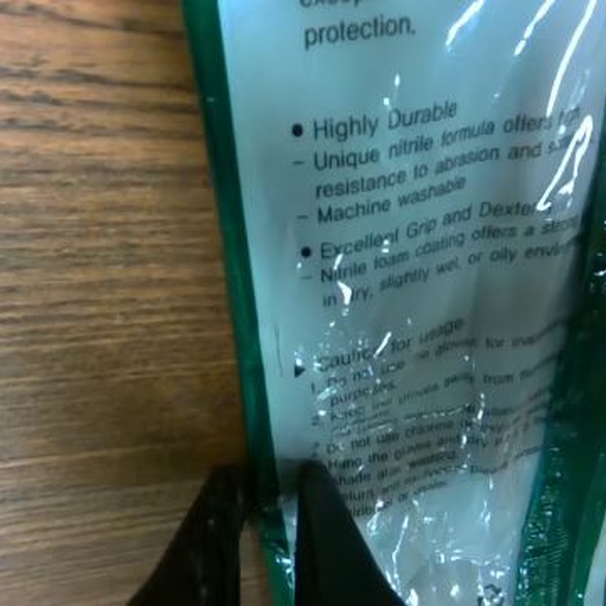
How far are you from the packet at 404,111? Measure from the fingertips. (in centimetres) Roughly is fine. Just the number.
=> 7
